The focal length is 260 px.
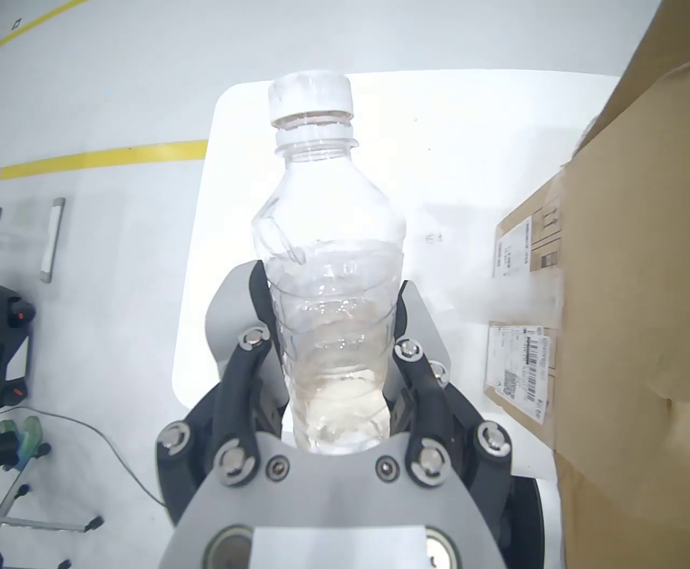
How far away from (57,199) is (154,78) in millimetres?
880

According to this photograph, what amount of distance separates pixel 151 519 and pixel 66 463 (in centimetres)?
57.2

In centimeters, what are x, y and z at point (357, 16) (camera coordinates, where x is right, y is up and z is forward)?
(9.6, 130.3, 115.7)

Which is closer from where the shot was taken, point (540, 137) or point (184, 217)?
point (540, 137)

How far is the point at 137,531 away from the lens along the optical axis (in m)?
1.05

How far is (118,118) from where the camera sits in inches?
52.76

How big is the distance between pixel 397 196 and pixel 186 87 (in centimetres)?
154.7

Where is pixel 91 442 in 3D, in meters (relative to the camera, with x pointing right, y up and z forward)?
(-1.188, -0.747, 1.145)

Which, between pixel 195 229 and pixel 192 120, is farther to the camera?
pixel 192 120

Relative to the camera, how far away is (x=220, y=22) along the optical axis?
1.30 meters

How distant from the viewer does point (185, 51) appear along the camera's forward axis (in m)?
1.32

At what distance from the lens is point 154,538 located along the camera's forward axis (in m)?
1.04

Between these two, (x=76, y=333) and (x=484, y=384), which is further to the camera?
(x=76, y=333)

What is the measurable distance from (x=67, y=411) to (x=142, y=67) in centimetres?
192.1

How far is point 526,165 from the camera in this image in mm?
372

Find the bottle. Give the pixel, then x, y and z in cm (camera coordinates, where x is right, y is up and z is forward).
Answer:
[324,214], at (-0.5, 2.7, 9.5)

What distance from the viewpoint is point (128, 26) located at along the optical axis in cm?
144.1

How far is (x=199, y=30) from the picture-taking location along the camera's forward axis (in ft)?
4.33

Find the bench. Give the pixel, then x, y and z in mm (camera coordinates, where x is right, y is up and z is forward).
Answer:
[457, 134], at (189, 241, 396)
